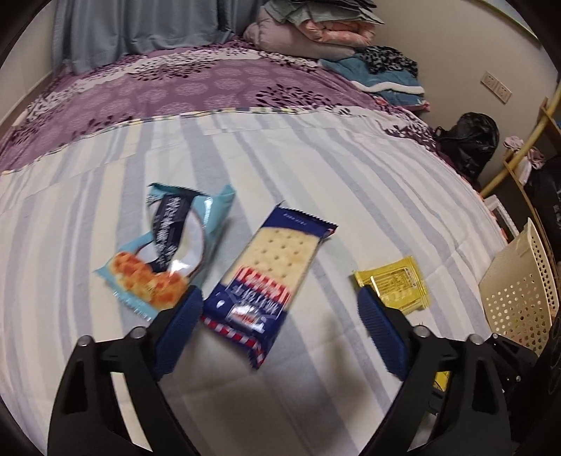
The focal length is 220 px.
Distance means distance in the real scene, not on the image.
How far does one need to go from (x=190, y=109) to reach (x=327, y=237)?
433mm

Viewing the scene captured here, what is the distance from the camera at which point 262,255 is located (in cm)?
14.3

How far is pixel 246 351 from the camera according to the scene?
0.12 metres

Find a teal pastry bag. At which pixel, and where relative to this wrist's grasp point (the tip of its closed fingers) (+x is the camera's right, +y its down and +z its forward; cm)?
(168, 253), offset (-6.8, -2.0, -0.8)

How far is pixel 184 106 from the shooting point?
41.0 cm

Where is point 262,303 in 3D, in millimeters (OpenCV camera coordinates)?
(-9, 43, 122)

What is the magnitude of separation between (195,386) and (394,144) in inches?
19.50

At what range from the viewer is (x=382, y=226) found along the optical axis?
210mm

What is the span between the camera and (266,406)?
10.3 centimetres

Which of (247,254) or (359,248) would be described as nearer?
(247,254)

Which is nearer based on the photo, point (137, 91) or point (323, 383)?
point (323, 383)

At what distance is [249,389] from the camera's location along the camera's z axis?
0.354 ft

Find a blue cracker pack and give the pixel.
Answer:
(270,281)

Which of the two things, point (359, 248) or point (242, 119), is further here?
point (242, 119)

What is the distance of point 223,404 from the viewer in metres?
0.10

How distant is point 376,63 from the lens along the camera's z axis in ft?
2.48

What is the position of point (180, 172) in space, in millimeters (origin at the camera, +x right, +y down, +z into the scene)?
(-104, -61, 206)

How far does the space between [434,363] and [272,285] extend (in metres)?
0.10

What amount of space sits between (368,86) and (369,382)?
3.658ft

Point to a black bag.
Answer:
(470, 140)
